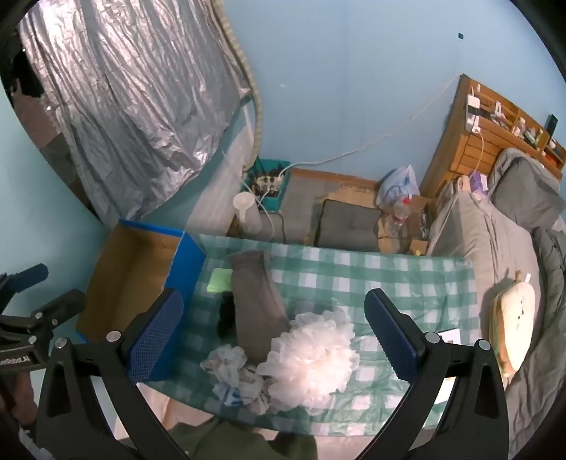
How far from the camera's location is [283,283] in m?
0.435

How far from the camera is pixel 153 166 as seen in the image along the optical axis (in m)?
0.576

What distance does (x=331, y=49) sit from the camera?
0.733 m

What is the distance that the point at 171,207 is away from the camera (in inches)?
31.20

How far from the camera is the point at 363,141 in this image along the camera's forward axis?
45.02 inches

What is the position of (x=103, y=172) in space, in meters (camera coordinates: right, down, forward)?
(-0.441, -0.146, 0.423)

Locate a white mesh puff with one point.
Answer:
[313, 354]

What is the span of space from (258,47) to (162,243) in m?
1.015

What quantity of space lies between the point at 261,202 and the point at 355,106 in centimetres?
80.1

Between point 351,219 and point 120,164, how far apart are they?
3.155 feet

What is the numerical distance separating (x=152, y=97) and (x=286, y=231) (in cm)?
102.9

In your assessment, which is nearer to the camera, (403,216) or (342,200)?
(403,216)

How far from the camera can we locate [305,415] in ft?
0.930

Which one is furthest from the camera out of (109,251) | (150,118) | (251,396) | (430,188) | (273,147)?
(273,147)

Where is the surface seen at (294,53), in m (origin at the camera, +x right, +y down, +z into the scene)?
(0.101, -0.854, 0.806)

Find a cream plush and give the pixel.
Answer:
(513, 318)

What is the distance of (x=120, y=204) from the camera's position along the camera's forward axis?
0.503 m

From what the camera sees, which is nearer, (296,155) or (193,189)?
(193,189)

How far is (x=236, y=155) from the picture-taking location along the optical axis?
4.084ft
